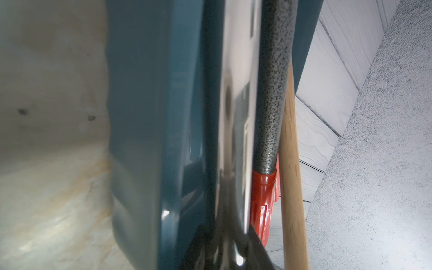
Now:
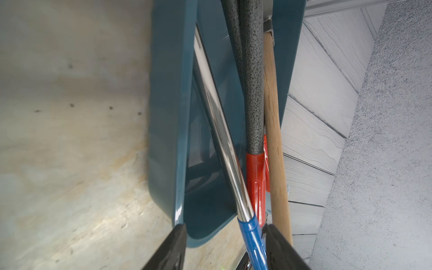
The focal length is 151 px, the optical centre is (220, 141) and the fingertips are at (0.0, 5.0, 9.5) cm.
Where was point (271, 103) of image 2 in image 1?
[287, 104]
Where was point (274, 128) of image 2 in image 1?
[291, 139]
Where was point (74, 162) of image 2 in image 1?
out of view
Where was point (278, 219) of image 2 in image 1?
[296, 265]
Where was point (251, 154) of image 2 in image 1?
[261, 174]
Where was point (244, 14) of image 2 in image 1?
out of view
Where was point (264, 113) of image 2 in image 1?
[282, 121]
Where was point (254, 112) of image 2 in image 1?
[271, 121]
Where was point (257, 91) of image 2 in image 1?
[279, 93]
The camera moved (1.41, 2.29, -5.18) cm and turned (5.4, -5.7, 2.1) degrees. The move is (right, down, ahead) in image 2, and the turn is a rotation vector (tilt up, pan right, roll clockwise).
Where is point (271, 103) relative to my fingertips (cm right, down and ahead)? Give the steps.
In image 1: (287, 104)
Lens distortion: small
Without the rotation = (287, 104) rotated by (-5.4, 5.7, -2.1) degrees = (303, 115)
Shift in x = 303 − 271 = 32 px
Pixels from centre = 303 − 220 = 83 px
Depth = (focal length × move right − pixels from centre × move ahead) / shift = (151 × 1.41 − 83 × (-5.18)) / 32 = (212.91 − (-429.94)) / 32 = 642.85 / 32 = 20.1 cm
Right of the camera ≈ 6.7 cm
Down from the camera ≈ -4.8 cm
Offset = (right, down, depth) − fingertips = (6.7, -4.8, 20.1) − (0.0, 5.0, 9.5) = (6.7, -9.8, 10.6) cm
Between the fingers? no
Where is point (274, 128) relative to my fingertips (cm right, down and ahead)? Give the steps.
In image 1: (291, 139)
Lens distortion: small
Without the rotation = (291, 139) rotated by (-5.4, 5.7, -2.1) degrees = (311, 151)
Shift in x = 311 − 274 = 37 px
Pixels from centre = 311 − 220 = 91 px
Depth = (focal length × move right − pixels from centre × move ahead) / shift = (151 × 1.41 − 91 × (-5.18)) / 37 = (212.91 − (-471.38)) / 37 = 684.29 / 37 = 18.5 cm
Right of the camera = (x − centre x) × depth / focal length = (274 − 220) × 18.5 / 151 = 6.6 cm
Down from the camera = (y − centre y) × depth / focal length = (128 − 141) × 18.5 / 151 = -1.6 cm
Offset = (right, down, depth) − fingertips = (6.6, -1.6, 18.5) − (0.0, 5.0, 9.5) = (6.6, -6.6, 9.0) cm
Between the fingers? no
